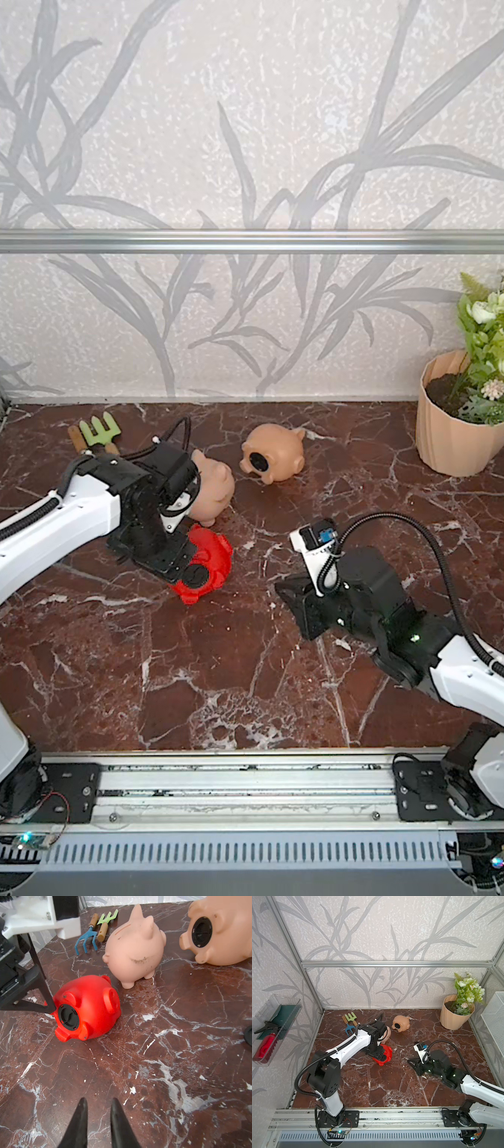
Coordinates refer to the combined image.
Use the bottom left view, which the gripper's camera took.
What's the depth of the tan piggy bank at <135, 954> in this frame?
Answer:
The estimated depth of the tan piggy bank at <135, 954> from the camera is 263 mm.
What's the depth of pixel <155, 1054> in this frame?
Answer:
The estimated depth of pixel <155, 1054> from the camera is 243 mm.
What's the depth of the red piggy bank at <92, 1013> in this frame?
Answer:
The estimated depth of the red piggy bank at <92, 1013> from the camera is 205 mm.
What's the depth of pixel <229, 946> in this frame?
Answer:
The estimated depth of pixel <229, 946> from the camera is 253 mm.
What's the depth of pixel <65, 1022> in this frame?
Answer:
The estimated depth of pixel <65, 1022> from the camera is 217 mm.
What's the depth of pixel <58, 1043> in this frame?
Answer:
The estimated depth of pixel <58, 1043> from the camera is 286 mm.
